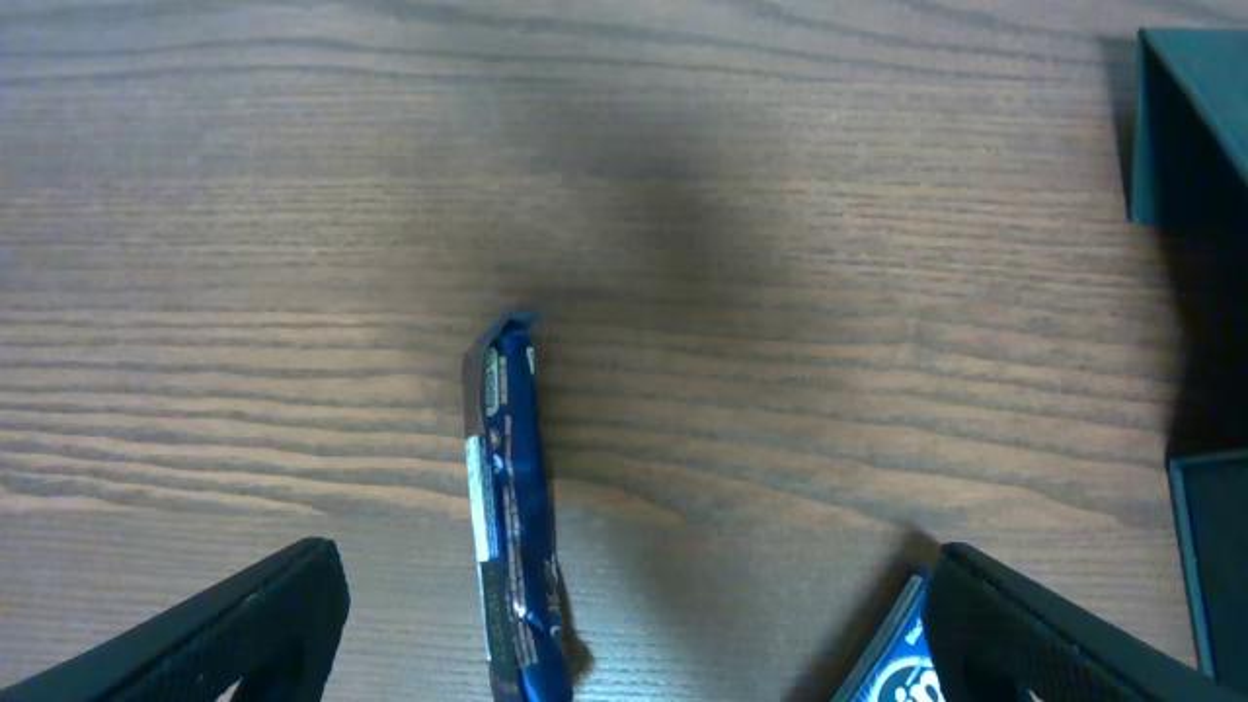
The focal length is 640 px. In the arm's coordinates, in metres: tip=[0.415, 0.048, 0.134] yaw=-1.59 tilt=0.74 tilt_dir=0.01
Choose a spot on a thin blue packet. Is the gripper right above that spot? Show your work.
Thin blue packet: at (509, 488)
Where the gripper would land: (632, 553)
Gap right in the image ~ -0.041 m
Gap up in the image ~ 0.020 m
Image right, in the arm's axes = (cos(yaw), sin(yaw)) = (cos(-1.59), sin(-1.59)) = (-0.019, -1.000)
Image up, in the arm's axes = (-sin(yaw), cos(yaw)) = (1.000, -0.019)
Move = gap right * image right + gap up * image up = -0.041 * (-0.019, -1.000) + 0.020 * (1.000, -0.019) = (0.021, 0.041) m
Target = tip + move = (0.415, 0.048) + (0.021, 0.041) = (0.436, 0.089) m
Distance to move = sqrt(0.021**2 + 0.041**2) = 0.046 m
Lined up (within 0.02 m)? 0.046 >= 0.02, so no
